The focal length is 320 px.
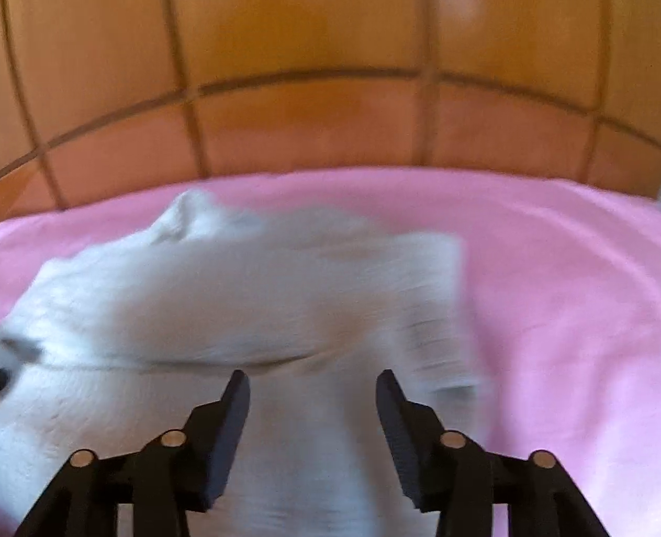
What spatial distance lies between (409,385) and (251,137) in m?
0.429

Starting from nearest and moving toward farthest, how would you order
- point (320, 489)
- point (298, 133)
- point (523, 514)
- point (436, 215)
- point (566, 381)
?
point (523, 514), point (320, 489), point (566, 381), point (436, 215), point (298, 133)

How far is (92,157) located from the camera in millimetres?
454

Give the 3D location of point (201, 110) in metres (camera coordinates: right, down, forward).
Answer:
(-0.194, -0.251, 0.429)

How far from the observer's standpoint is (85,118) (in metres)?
0.403

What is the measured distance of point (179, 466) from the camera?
2.40 inches

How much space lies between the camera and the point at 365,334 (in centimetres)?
20.4

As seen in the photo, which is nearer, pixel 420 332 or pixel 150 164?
pixel 420 332

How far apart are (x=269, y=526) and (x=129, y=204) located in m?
0.517

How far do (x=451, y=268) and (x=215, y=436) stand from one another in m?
0.199

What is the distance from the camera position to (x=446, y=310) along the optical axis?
0.207m

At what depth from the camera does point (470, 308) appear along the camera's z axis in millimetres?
246

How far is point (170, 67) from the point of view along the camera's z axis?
0.378 m

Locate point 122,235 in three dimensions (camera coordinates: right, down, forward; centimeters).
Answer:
(-28.0, -5.2, 37.1)

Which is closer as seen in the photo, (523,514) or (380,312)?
(523,514)

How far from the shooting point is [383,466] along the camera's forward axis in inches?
5.83

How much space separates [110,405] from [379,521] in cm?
18.8

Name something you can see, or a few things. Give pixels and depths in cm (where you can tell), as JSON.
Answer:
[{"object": "pink sheet", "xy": [572, 316], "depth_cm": 23.6}, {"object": "sweater", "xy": [231, 305]}]
